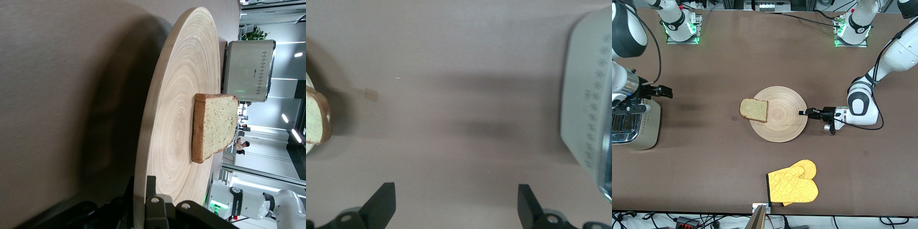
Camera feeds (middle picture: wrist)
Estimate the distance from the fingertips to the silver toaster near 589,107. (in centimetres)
20.5 cm, roughly.

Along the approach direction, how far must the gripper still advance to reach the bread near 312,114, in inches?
9.3 in forward.

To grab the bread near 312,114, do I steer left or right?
The answer is left.

